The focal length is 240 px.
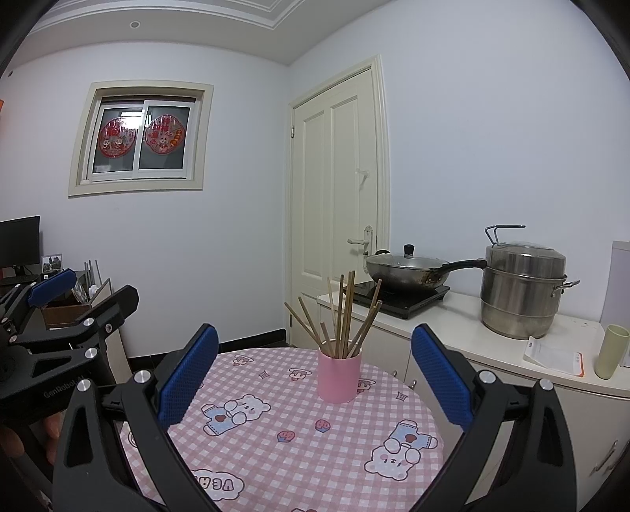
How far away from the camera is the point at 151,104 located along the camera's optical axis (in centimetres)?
125.5

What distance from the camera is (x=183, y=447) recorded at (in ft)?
0.833

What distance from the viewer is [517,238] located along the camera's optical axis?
2.213 feet

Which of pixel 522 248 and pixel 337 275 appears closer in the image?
pixel 522 248

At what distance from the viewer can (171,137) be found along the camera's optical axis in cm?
142.3

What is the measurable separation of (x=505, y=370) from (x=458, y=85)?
111.8 centimetres

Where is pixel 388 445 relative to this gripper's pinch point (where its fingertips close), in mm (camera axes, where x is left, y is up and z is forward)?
(-118, -263, 158)

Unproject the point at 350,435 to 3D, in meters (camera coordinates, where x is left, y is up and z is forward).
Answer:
(-0.060, -0.294, 0.320)

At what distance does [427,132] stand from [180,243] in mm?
1636

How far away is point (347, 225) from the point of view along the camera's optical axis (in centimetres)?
142.4

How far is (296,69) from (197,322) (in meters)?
2.280

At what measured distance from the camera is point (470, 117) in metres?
0.749

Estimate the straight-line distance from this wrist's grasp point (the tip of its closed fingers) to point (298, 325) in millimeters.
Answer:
1867

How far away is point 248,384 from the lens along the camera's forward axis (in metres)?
0.458

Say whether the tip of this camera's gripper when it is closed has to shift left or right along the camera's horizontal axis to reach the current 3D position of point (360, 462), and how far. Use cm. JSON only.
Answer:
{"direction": "right", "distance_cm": 6.9}

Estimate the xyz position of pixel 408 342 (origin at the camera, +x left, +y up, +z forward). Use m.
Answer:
(-0.248, -0.224, 0.580)

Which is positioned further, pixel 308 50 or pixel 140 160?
pixel 308 50

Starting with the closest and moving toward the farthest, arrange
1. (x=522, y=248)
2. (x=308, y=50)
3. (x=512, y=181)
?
(x=522, y=248), (x=512, y=181), (x=308, y=50)

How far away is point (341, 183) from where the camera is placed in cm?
142.6

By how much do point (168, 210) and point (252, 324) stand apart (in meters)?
1.103

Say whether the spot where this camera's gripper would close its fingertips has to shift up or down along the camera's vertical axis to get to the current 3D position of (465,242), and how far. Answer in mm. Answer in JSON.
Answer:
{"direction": "up", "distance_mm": 96}

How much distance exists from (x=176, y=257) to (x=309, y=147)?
4.041ft

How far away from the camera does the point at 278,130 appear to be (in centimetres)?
182.6

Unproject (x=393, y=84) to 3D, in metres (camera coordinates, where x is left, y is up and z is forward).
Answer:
(-0.430, 0.933, 1.024)

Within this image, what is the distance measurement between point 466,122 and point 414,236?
59.2cm

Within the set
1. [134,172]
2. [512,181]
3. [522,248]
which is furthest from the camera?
[134,172]

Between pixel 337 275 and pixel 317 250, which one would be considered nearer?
pixel 337 275
